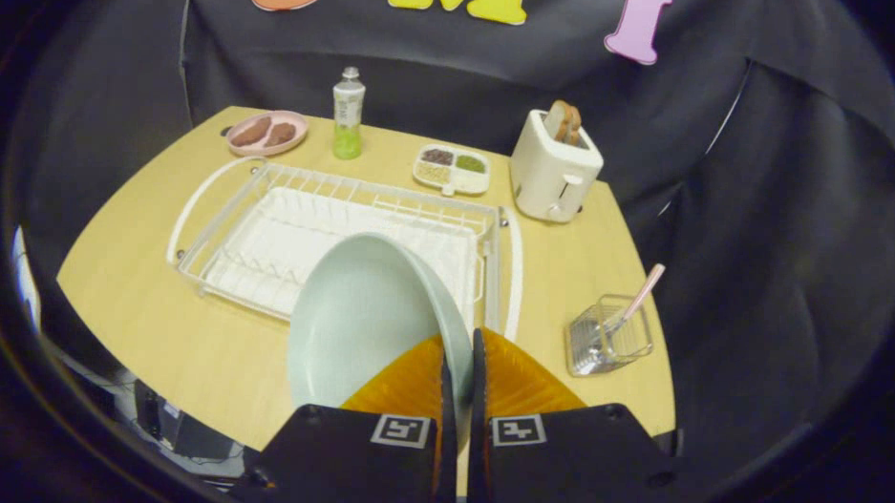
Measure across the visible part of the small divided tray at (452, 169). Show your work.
True size ≈ 17.2 cm
Edges: (414, 162), (489, 181)
Apparent size = √((489 − 414)² + (181 − 162)²) = 77 px
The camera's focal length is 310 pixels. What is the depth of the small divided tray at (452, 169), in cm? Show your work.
Distance = focal length × true size ÷ apparent size = 310 × 17.2 ÷ 77 = 69.2 cm
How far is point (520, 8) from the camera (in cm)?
58.3
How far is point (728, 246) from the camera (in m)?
0.608
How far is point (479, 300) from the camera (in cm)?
42.2
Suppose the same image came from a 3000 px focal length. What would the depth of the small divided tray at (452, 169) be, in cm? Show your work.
Distance = focal length × true size ÷ apparent size = 3000 × 17.2 ÷ 77 = 670.1 cm
